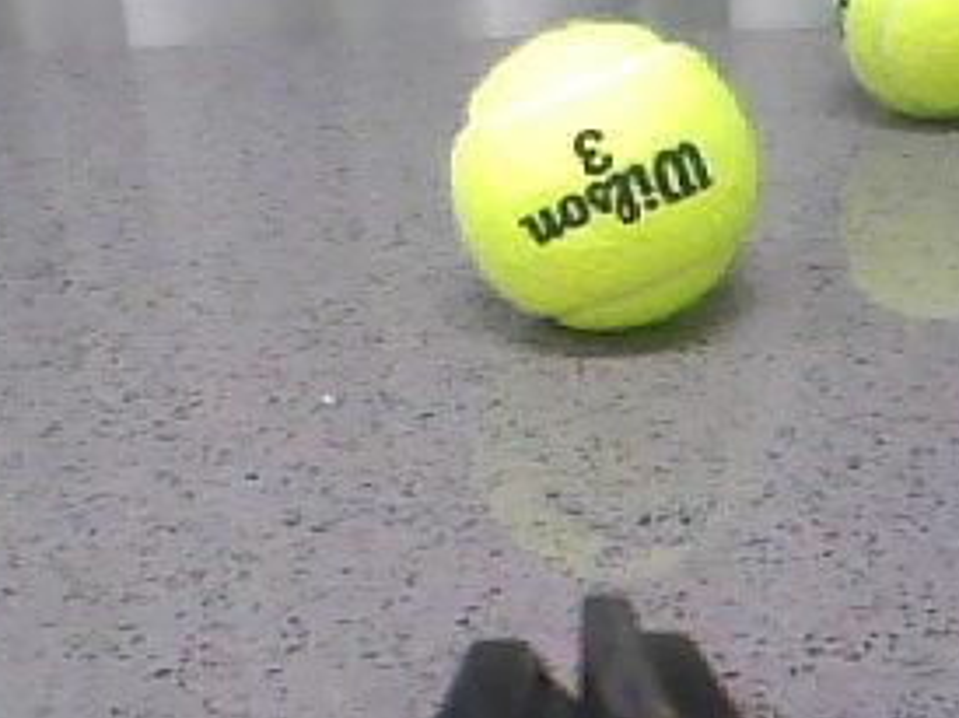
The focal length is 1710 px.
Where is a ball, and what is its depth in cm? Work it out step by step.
Position in the image: (603, 155)
Edges: (605, 22), (605, 330)
Span in pixels = 330 - 22 = 308 px
True span ~ 6.6 cm
Distance from the camera = focal length * true span / span in pixels = 1710 * 6.6 / 308 = 36.6 cm
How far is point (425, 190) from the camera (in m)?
0.486
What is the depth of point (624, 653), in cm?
11.5
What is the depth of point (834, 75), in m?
0.578
